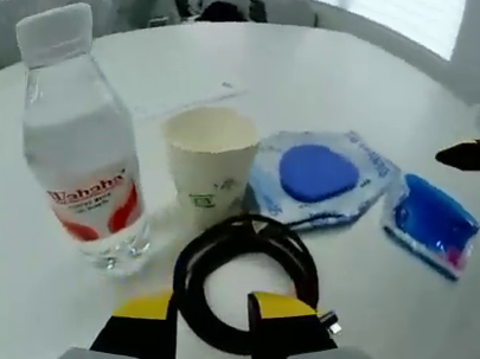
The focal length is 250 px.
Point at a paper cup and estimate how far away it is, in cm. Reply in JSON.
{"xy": [212, 141], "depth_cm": 18.3}
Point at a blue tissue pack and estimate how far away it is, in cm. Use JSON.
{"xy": [314, 179], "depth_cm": 25.8}
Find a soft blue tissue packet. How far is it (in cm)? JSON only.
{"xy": [344, 209], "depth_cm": 24.3}
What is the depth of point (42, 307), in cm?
14.7
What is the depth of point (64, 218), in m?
0.126
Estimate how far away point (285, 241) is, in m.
0.202
